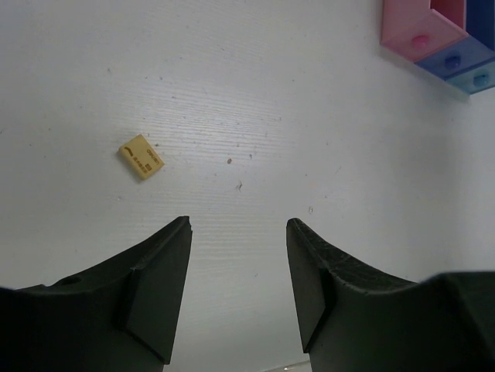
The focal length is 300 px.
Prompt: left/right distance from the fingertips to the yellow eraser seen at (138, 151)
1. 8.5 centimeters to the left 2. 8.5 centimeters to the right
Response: 1

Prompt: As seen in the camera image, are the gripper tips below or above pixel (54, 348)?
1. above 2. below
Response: 1

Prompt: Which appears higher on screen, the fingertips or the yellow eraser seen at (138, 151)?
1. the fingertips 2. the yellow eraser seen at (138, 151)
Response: 2

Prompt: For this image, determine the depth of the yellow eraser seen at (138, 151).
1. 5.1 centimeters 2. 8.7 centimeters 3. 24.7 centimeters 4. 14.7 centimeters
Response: 3

